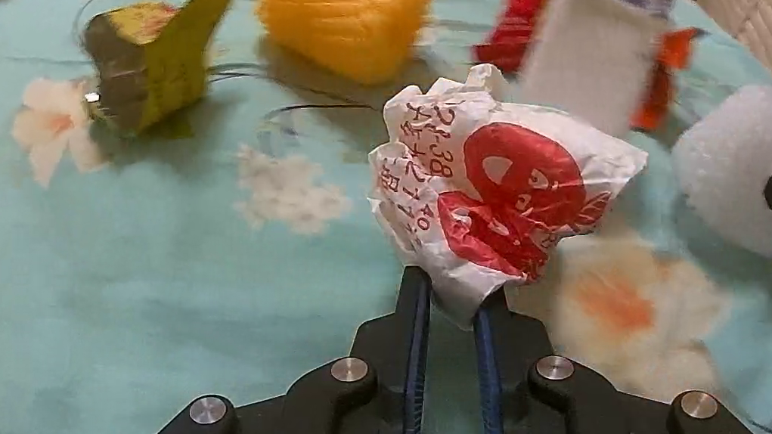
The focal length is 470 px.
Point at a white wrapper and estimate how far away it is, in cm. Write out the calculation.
Position in the image: (479, 184)
Edges: (396, 246), (554, 109)
Apparent span = √((554 − 396)² + (246 − 109)²) = 209 px
True span ≈ 5.2 cm
Distance from the camera = focal length × true span ÷ apparent span = 470 × 5.2 ÷ 209 = 11.7 cm
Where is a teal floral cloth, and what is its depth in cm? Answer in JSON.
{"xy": [84, 283], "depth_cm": 11.8}
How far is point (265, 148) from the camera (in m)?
0.174
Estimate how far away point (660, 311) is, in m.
0.168
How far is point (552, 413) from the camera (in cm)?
7.0
